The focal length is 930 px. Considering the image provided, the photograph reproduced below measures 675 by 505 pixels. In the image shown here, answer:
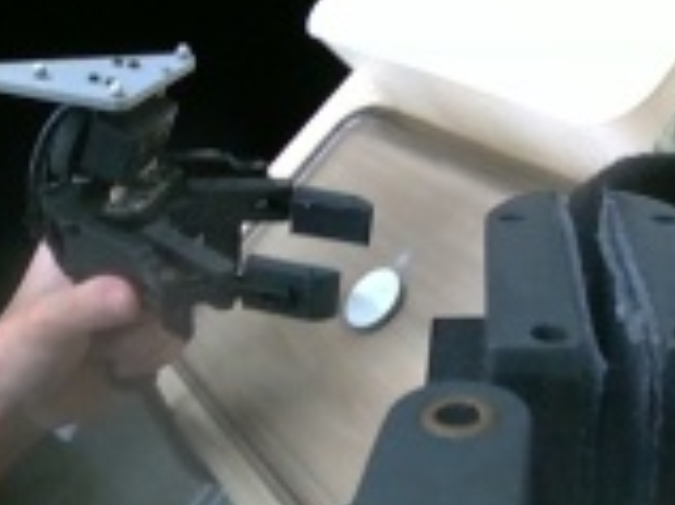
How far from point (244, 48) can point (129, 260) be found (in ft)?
3.666

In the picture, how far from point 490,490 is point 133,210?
1.206 ft

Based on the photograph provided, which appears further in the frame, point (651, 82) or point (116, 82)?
point (116, 82)

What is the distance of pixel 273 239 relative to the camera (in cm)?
60.1

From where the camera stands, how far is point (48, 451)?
52.2 cm

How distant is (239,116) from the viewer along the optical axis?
1.499m

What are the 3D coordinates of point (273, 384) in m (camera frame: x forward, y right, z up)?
(0.513, -0.031, -0.070)

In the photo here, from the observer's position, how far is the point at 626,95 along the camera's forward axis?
0.341m

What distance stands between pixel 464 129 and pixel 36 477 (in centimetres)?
28.9

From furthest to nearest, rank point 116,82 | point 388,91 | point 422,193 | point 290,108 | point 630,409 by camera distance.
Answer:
point 290,108, point 388,91, point 422,193, point 116,82, point 630,409

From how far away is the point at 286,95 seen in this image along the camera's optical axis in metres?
1.525

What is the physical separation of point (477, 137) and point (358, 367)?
142mm

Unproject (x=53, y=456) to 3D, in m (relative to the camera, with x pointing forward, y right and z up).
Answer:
(0.520, -0.145, -0.106)

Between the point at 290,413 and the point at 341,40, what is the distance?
0.692 feet

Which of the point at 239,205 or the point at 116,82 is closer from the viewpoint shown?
the point at 116,82

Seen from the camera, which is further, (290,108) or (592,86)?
(290,108)

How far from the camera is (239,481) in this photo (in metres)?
0.485

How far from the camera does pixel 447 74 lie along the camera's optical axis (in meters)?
0.436

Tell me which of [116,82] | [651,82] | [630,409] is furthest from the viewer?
[116,82]

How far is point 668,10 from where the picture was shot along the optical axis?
0.421 meters

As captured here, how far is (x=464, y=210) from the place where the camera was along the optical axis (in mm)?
488

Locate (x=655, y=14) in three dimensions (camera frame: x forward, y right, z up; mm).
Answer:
(427, 155, 116)
